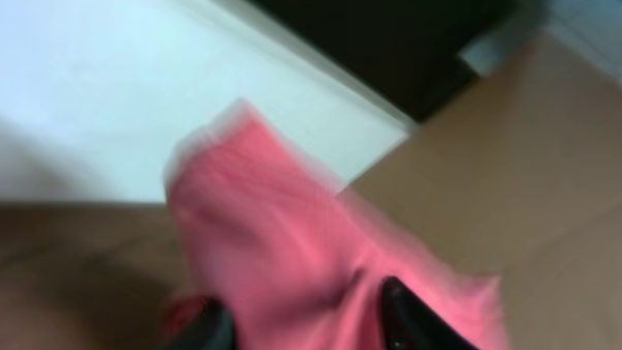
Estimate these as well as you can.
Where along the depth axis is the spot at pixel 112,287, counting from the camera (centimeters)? 46 cm, roughly.
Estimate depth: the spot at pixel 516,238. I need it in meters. Depth: 0.64 m.
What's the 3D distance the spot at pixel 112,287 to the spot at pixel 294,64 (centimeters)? My estimate is 41 cm.
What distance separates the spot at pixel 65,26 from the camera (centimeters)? The depth is 32 cm.
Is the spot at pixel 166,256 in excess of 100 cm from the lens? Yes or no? no
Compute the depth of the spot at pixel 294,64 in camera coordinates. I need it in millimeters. That's 502 mm.
